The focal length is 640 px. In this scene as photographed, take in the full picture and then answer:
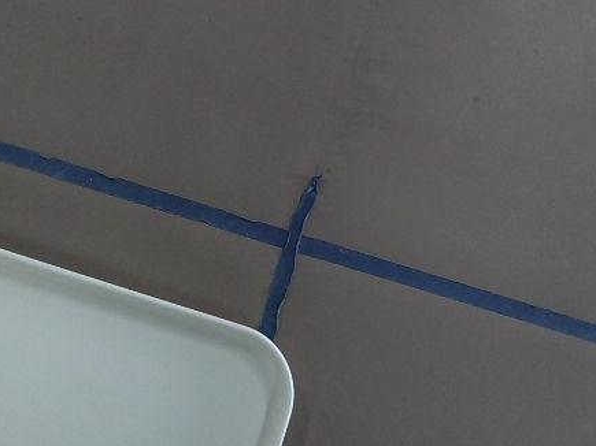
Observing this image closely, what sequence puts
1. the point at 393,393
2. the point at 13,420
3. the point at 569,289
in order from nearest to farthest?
the point at 13,420
the point at 393,393
the point at 569,289

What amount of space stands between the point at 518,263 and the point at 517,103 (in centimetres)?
9.3

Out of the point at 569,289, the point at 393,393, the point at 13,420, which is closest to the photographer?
the point at 13,420

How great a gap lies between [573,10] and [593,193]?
11.3 centimetres

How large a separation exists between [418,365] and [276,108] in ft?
0.520

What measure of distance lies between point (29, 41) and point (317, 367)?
0.229 meters

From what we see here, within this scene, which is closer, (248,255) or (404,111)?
(248,255)

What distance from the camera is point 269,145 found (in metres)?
0.346

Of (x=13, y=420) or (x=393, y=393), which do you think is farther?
(x=393, y=393)

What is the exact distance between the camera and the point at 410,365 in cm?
33.6

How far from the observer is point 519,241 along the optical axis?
0.355m

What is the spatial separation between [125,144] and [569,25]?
0.882 feet

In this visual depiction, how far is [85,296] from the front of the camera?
317 millimetres

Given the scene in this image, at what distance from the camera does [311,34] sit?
36.0 centimetres

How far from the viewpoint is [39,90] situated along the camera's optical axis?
1.099 ft

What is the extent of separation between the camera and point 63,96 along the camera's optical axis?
33.6 cm

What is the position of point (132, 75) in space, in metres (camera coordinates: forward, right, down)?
(0.343, -0.089, -0.079)

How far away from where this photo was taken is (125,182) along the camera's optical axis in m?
0.333

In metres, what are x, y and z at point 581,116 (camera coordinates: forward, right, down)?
(0.373, 0.166, -0.062)

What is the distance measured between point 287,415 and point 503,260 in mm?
146

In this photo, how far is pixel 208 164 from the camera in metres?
0.340

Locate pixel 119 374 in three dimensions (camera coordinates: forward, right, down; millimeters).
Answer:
(313, -88, 75)

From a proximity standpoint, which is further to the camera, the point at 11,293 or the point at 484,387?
the point at 484,387
